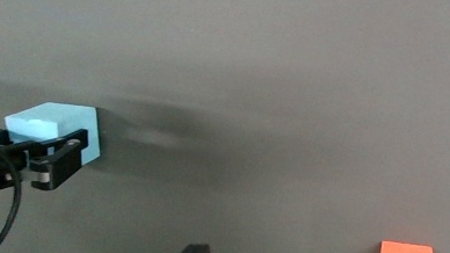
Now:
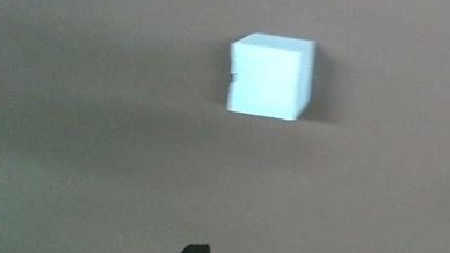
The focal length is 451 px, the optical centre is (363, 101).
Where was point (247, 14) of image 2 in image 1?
[42, 84]
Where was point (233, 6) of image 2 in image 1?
[31, 78]
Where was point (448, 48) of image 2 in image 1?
[200, 103]
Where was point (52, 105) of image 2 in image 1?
out of view
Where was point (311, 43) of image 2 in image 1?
[93, 105]
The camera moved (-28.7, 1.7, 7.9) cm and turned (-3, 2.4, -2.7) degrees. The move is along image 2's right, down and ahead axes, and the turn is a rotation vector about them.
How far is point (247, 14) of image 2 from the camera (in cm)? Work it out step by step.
In image 1: (42, 84)
Lens distortion: small
Without the rotation = (42, 84) rotated by (3, -2.4, 2.7) degrees = (13, 43)
Disparity in x = 13 - 247 = -234 px
Pixels from centre = 13 - 363 = -350 px
Depth = (focal length × move right - pixels from centre × move ahead) / disparity = (451 × (-28.7) - (-350) × 7.9) / (-234) = (-12943.7 - (-2765)) / (-234) = -10178.7 / (-234) = 43.5 cm
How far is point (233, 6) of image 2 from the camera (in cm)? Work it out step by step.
In image 1: (31, 78)
Lens distortion: too large to triangulate
Depth by eye ≈ 42.4 cm
